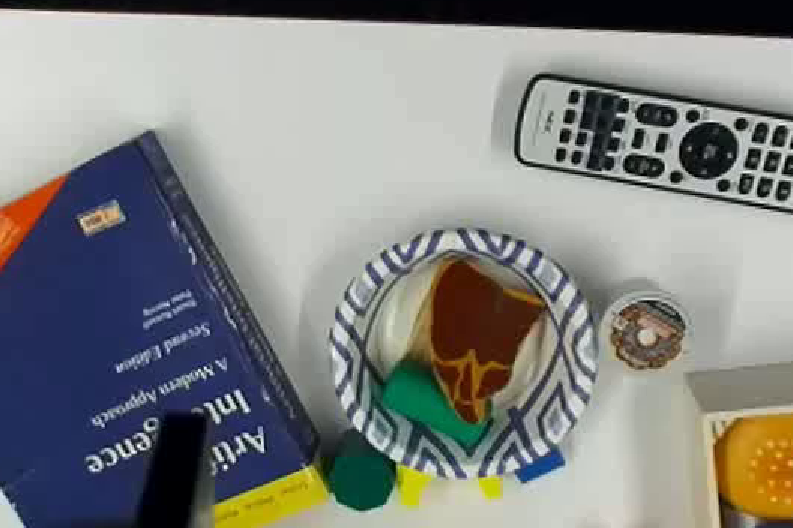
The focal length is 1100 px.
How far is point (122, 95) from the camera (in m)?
0.65
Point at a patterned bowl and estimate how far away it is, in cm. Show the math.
Location: (544, 398)
Edges: (331, 353), (597, 353)
Size in the image = 597 - 331 = 266 px
Real size ≈ 14.9 cm
Distance = focal length · real size / size in the image = 1100 · 14.9 / 266 = 61.6 cm
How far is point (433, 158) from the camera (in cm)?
63.2
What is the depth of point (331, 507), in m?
0.71
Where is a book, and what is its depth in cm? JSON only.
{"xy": [69, 315], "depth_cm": 63.9}
